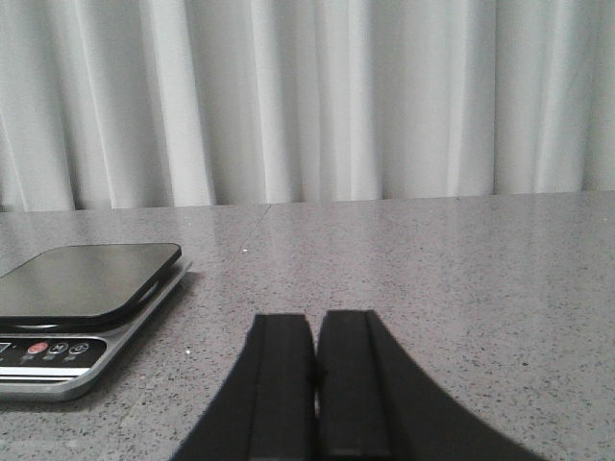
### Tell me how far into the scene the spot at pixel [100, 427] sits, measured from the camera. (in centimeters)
The distance between the lens and the spot at pixel [100, 427] is 27.1 cm.

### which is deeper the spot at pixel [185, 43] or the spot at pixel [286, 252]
Comparing how far the spot at pixel [185, 43] and the spot at pixel [286, 252] are from the camera, the farther is the spot at pixel [185, 43].

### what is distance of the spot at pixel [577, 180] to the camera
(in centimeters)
The camera is separated from the spot at pixel [577, 180] by 67.8 cm.

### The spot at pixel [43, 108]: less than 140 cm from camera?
Yes

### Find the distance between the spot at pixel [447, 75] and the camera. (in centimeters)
Seen from the camera, the spot at pixel [447, 75] lies at a depth of 66.3 cm.

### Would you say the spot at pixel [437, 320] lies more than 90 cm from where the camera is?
No

